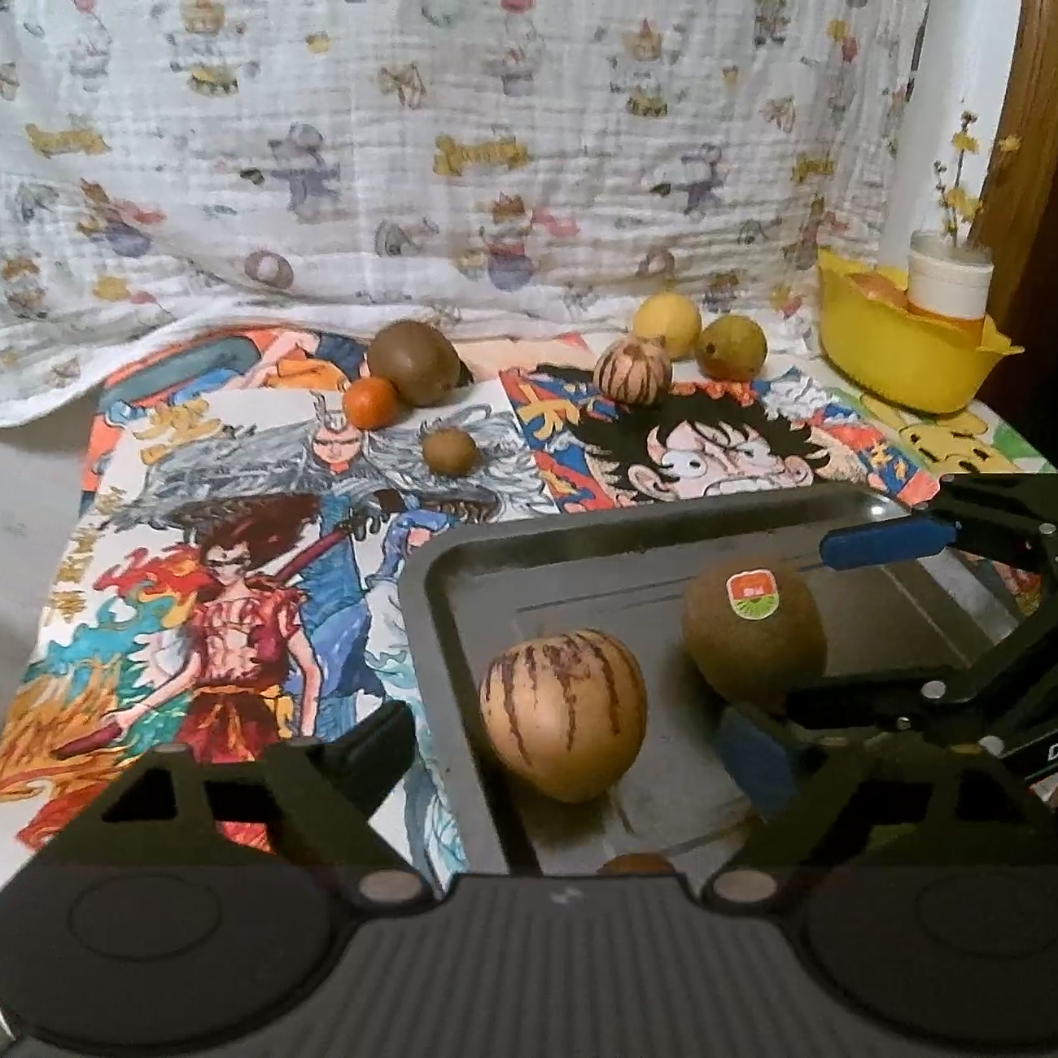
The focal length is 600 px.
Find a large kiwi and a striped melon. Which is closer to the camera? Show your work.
Large kiwi: at (413, 361), depth ≈ 34.4 cm
Striped melon: at (566, 713), depth ≈ 17.1 cm
Comparison: 17.1 < 34.4
Answer: striped melon
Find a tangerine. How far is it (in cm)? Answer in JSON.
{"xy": [369, 403], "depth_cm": 33.1}
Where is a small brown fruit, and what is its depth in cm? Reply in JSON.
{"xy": [449, 449], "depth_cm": 31.0}
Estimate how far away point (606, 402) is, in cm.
40.9
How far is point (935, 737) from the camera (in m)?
0.140
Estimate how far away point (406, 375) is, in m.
0.345
